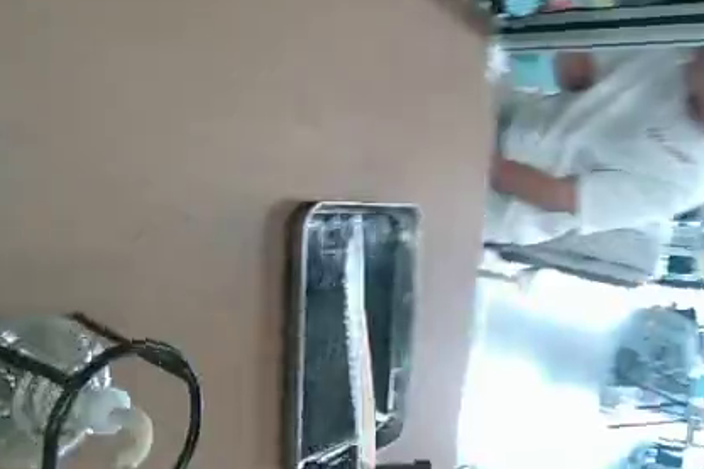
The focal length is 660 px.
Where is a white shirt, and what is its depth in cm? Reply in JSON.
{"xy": [645, 163], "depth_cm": 140.9}
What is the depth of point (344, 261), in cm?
63.5
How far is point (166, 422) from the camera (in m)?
0.46
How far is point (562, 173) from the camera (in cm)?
150.9
